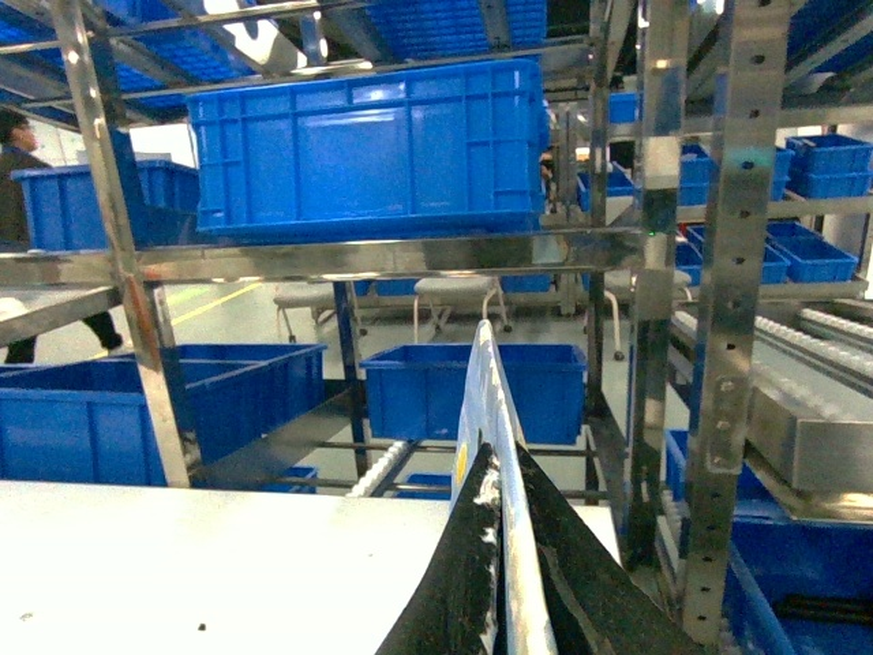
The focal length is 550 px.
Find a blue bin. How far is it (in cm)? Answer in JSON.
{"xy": [434, 146], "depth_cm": 59.8}
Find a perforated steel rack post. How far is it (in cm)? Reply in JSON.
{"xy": [753, 30], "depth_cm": 52.5}
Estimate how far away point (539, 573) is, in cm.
7.3
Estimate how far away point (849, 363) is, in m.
0.81
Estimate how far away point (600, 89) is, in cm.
110.4
